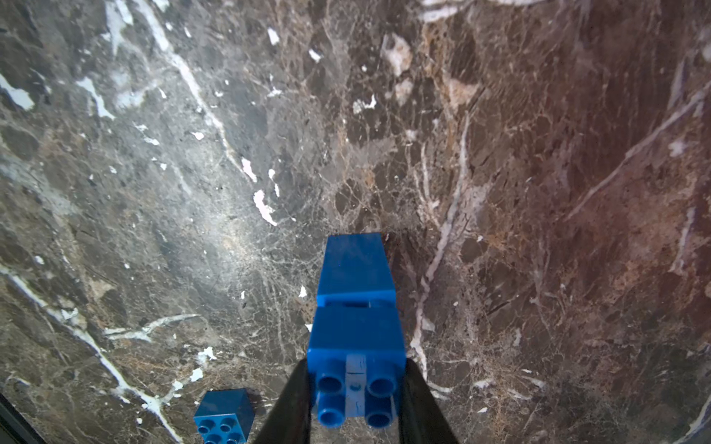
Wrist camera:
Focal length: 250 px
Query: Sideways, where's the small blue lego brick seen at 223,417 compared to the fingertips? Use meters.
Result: left: 0.095
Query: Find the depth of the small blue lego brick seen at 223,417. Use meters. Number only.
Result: 0.181
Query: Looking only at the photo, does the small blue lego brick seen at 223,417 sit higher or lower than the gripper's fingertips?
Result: lower
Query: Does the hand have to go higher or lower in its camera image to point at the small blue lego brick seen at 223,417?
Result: down
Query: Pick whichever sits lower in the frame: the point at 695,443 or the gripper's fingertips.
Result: the point at 695,443
